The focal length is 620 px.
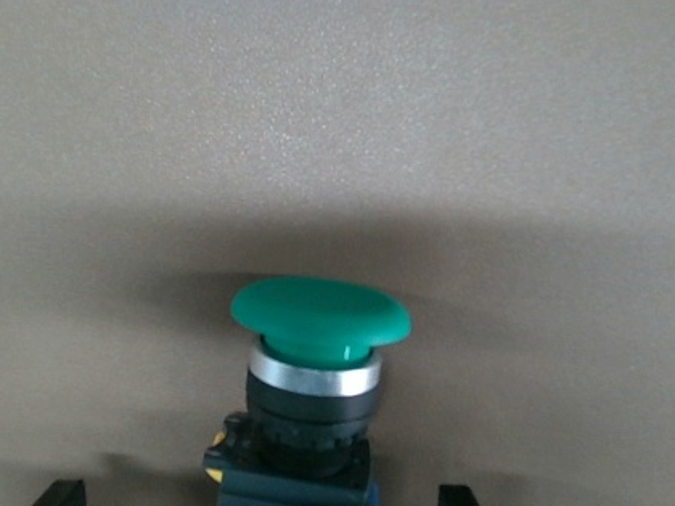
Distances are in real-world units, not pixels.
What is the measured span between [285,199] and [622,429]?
0.100 m

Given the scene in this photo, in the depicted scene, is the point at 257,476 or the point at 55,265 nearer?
the point at 257,476

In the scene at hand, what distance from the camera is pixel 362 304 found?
0.433 feet

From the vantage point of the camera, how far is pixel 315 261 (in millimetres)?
153

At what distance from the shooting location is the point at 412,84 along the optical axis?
14.7 cm

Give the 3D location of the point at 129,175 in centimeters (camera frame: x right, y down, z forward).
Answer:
(-5.1, -1.9, 15.2)

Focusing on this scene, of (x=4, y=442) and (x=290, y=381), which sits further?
(x=4, y=442)

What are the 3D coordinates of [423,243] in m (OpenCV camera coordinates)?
(0.021, -0.002, 0.151)

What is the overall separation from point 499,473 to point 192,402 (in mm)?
80

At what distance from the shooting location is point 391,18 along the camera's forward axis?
0.146m

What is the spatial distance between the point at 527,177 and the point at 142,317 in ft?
0.330

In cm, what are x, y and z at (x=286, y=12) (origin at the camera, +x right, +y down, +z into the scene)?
(-1.2, -5.6, 14.7)

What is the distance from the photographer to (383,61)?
147mm

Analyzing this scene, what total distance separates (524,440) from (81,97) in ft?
0.455

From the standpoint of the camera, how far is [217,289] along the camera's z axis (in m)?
0.154

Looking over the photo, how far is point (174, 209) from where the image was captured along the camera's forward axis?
15.3 cm

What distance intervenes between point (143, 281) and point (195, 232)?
1.9 cm

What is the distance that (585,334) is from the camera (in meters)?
0.152

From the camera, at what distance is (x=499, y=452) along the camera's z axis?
15.6cm

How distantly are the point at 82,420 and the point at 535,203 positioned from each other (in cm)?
12.7
